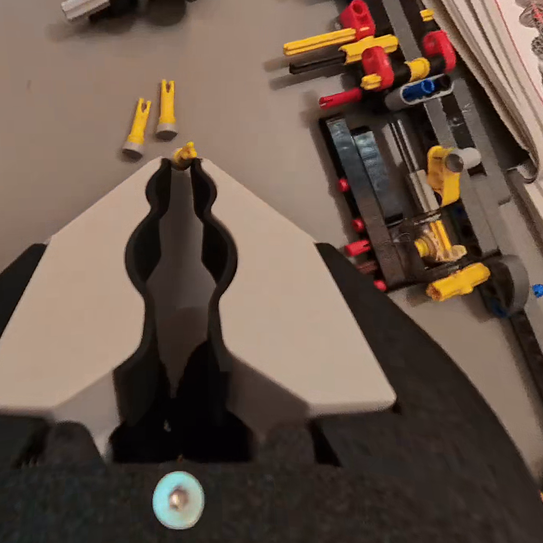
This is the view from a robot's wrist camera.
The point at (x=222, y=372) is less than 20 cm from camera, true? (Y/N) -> Y
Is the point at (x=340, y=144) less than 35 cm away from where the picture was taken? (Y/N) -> Y
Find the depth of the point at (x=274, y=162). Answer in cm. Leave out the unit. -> 16.4
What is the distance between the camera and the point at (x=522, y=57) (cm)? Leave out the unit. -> 18.7
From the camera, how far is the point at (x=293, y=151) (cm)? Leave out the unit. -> 16.6
